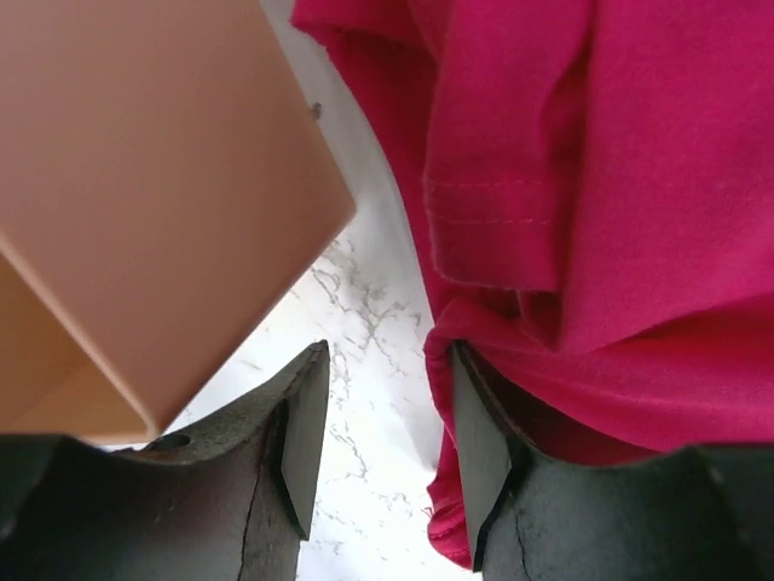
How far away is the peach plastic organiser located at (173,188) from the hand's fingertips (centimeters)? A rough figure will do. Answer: 8 centimeters
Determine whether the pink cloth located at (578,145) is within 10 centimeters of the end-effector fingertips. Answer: Yep
